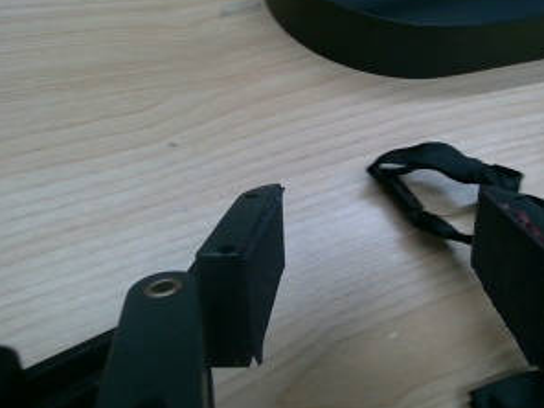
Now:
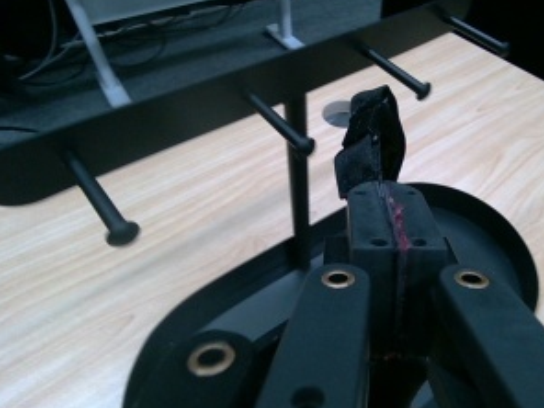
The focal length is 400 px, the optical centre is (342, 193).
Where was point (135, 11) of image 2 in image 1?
out of view
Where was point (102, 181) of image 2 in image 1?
out of view
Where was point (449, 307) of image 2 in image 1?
on the gripper
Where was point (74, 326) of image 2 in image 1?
out of view
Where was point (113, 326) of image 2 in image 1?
out of view
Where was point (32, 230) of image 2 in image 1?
out of view
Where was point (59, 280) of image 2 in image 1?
out of view
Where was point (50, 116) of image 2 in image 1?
out of view
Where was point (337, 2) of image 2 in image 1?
out of view
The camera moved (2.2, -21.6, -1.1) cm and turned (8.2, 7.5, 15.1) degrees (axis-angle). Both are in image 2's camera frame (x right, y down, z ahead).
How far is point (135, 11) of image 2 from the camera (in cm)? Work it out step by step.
In image 1: out of view, so can't triangulate
Depth ≈ 144.1 cm
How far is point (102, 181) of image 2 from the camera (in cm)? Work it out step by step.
In image 1: out of view, so can't triangulate
Depth ≈ 37.1 cm
